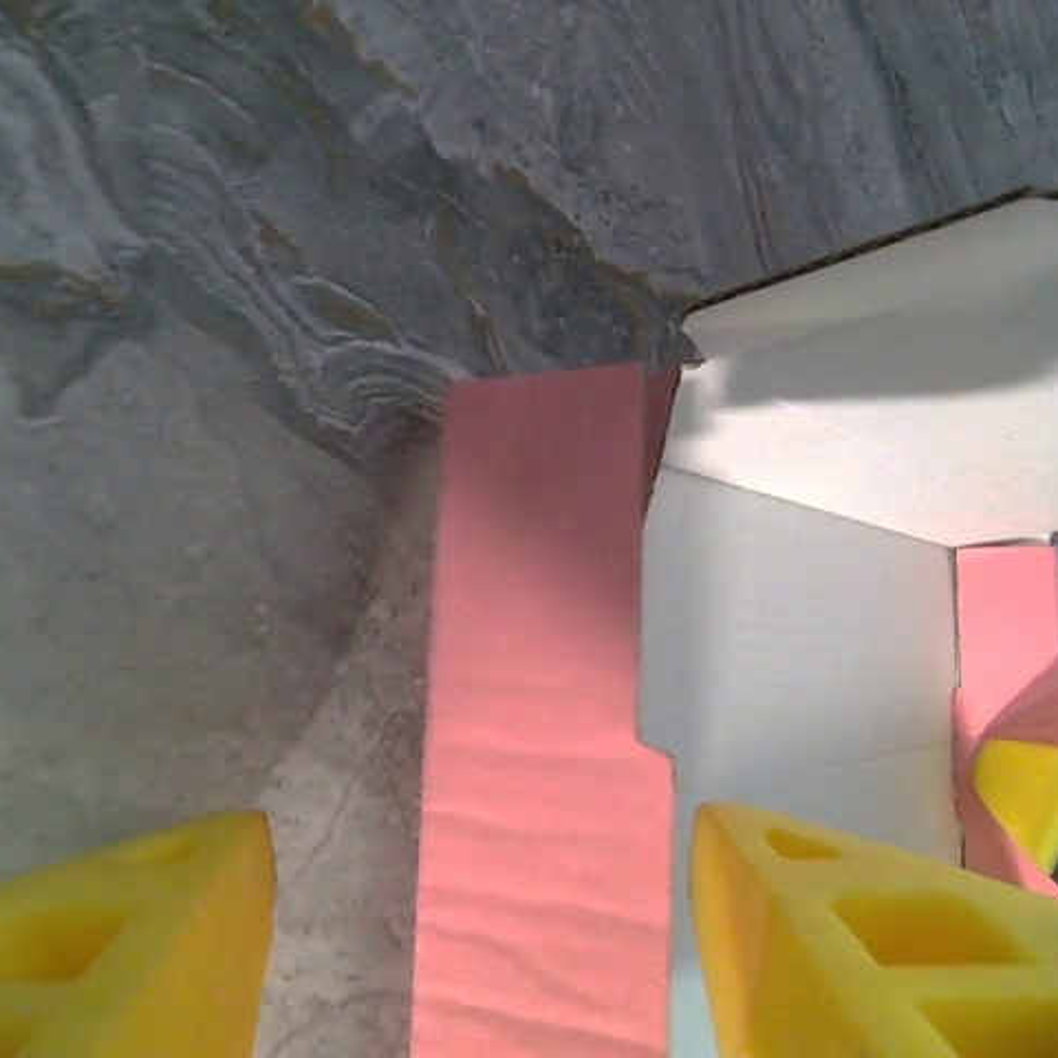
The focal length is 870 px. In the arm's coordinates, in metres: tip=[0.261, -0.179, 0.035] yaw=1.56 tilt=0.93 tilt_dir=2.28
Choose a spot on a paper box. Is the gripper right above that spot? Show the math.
Paper box: at (785, 534)
Going straight down, the gripper lands at: (346, 821)
Gap right in the picture: about 0.113 m
Gap up in the picture: about 0.044 m
Picture right, in the arm's axes = (cos(yaw), sin(yaw)) = (cos(1.56), sin(1.56)) = (0.011, 1.000)
Picture up, in the arm's axes = (-sin(yaw), cos(yaw)) = (-1.000, 0.011)
Move = gap right * picture right + gap up * picture up = 0.113 * (0.011, 1.000) + 0.044 * (-1.000, 0.011) = (-0.043, 0.113) m
Goal = tip + move = (0.261, -0.179) + (-0.043, 0.113) = (0.218, -0.066) m
Distance to move = sqrt((-0.043)^2 + 0.113^2) = 0.121 m
Lined up (within 0.02 m)? 0.121 >= 0.02, so no
